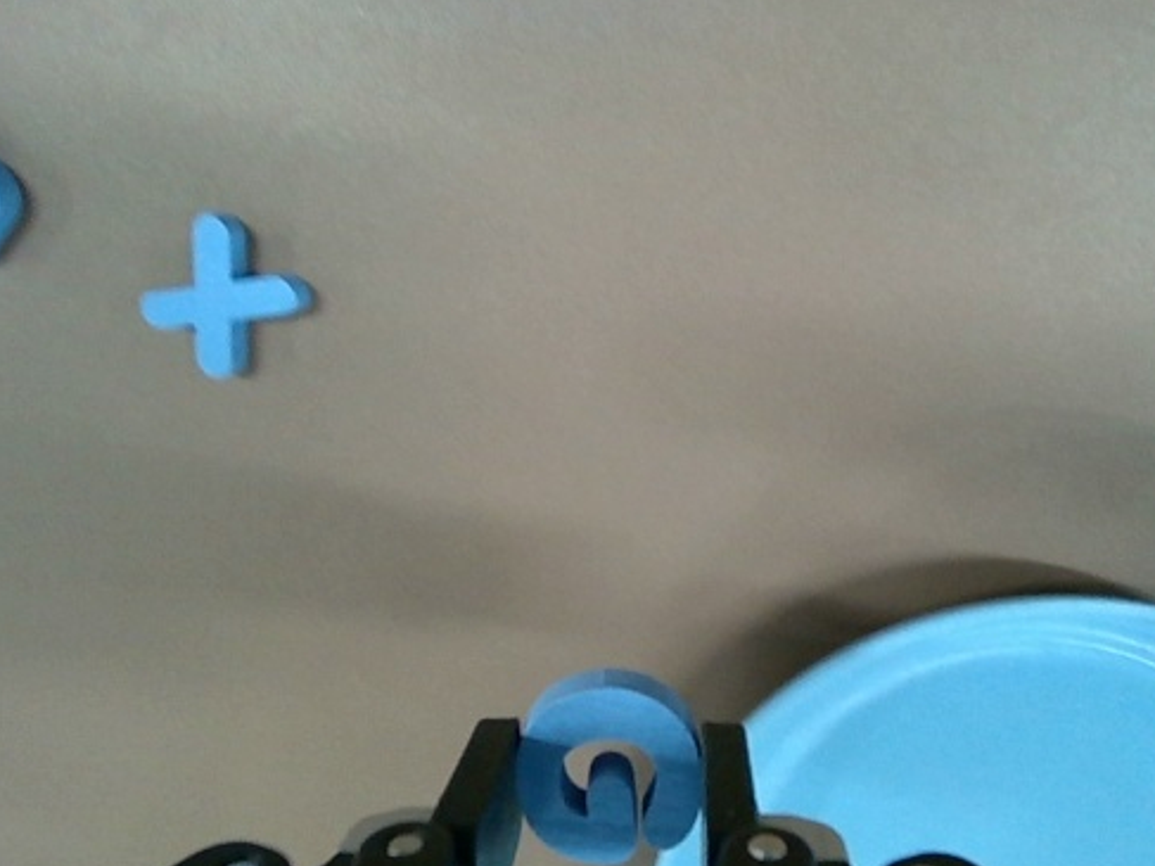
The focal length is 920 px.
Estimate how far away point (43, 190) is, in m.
0.218
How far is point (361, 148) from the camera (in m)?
0.212
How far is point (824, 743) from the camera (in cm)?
24.4
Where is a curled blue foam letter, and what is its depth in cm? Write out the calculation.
Position in the image: (594, 822)
Opposite edges: (610, 670), (610, 864)
Size in the image = 864 - 670 = 194 px
Real size ≈ 3.2 cm
Distance from the camera = focal length * real size / size in the image = 920 * 3.2 / 194 = 15.2 cm
